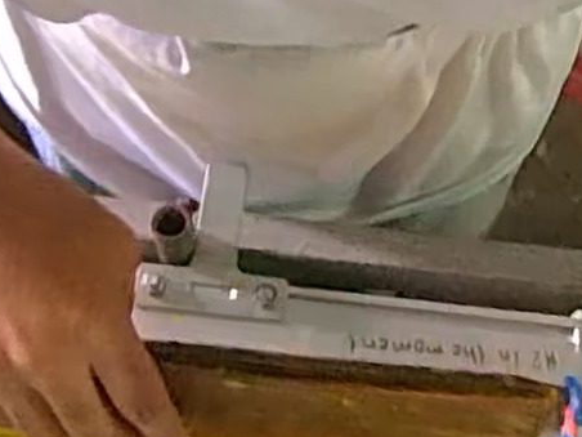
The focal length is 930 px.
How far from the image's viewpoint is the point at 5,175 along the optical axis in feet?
1.26

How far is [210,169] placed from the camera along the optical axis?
21.01 inches

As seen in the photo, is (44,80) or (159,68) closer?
(159,68)

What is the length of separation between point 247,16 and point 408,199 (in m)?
0.27

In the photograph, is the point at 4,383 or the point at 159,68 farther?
the point at 159,68

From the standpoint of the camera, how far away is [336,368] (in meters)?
0.42

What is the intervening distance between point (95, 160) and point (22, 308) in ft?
0.75

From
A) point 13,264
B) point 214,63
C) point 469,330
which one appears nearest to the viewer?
point 13,264

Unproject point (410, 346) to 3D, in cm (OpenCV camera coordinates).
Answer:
(6.6, 7.0, 50.4)

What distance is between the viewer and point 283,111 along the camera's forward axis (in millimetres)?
487

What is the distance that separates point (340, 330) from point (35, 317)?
0.19 metres

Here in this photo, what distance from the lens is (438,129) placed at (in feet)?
1.71

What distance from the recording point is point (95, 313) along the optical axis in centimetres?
38.7

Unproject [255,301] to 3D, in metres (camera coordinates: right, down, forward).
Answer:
(-0.019, 0.046, 0.514)

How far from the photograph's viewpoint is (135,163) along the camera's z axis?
589 mm

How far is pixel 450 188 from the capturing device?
60.2cm

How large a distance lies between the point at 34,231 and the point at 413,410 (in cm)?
18.2

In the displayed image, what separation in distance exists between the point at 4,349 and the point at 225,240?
0.17 metres

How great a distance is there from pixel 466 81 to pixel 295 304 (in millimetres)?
153

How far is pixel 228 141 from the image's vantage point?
51.8 centimetres

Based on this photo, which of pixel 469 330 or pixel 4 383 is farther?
pixel 469 330

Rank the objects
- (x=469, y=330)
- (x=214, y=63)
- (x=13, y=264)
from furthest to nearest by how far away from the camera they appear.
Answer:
(x=469, y=330) → (x=214, y=63) → (x=13, y=264)

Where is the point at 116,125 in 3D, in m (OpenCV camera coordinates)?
(-0.103, -0.055, 0.561)
